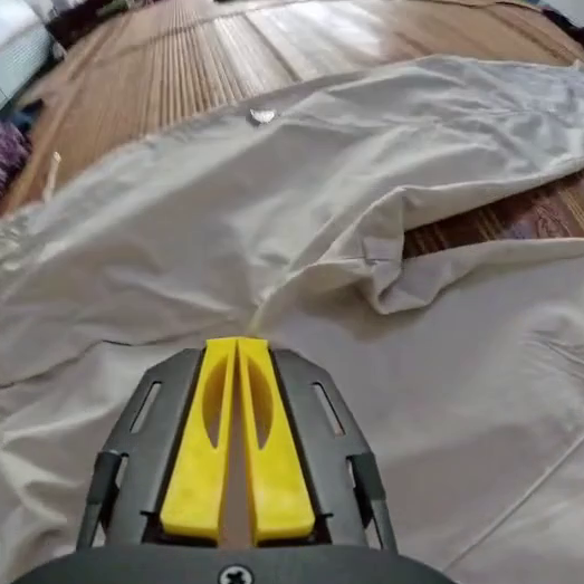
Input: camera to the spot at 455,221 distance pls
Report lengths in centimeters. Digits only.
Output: 24.1
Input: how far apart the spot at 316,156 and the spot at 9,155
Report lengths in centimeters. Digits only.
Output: 55.7
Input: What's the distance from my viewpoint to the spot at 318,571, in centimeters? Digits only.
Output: 4.2
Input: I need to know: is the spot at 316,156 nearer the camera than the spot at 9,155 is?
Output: Yes
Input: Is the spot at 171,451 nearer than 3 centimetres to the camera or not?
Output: No
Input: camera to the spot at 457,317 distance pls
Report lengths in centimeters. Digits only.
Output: 20.7
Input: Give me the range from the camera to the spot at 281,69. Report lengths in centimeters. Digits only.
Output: 43.2
